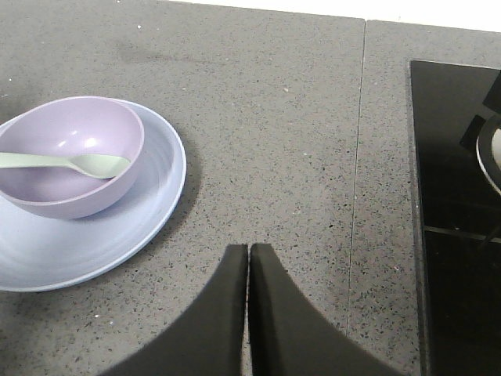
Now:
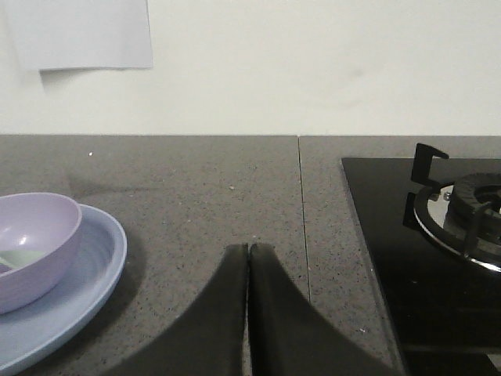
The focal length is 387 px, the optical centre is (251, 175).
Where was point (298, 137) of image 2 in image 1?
[365, 22]
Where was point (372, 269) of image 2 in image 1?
[417, 206]
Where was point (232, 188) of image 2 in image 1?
[286, 90]
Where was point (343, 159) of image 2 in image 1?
[411, 62]
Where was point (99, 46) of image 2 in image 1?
out of view
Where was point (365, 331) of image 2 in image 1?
[398, 270]
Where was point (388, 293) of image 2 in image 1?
[428, 235]
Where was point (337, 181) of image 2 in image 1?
[400, 91]
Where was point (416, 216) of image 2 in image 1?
[477, 150]
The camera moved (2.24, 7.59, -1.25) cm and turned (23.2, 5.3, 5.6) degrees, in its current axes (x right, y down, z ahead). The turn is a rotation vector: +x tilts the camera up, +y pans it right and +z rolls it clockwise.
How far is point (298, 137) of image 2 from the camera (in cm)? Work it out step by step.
Same point in image 1: (365, 22)
Lens distortion: small
Without the rotation = (365, 22) rotated by (-23.2, -5.3, -5.6) degrees = (313, 180)
Disparity in y = 180 - 137 = 43 px
Pixels from centre = 180 - 175 = 5 px
Depth = (focal length * move down - pixels from centre * move ahead) / disparity = (387 * 7.59 - 5 * (-1.25)) / 43 = (2937.33 - (-6.25)) / 43 = 2943.58 / 43 = 68.5 cm
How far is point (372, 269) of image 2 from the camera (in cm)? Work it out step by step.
Same point in image 1: (417, 206)
Lens distortion: small
Without the rotation = (417, 206) rotated by (-23.2, -5.3, -5.6) degrees = (402, 357)
Disparity in y = 357 - 269 = 88 px
Pixels from centre = 357 - 175 = 182 px
Depth = (focal length * move down - pixels from centre * move ahead) / disparity = (387 * 7.59 - 182 * (-1.25)) / 88 = (2937.33 - (-227.5)) / 88 = 3164.83 / 88 = 36.0 cm
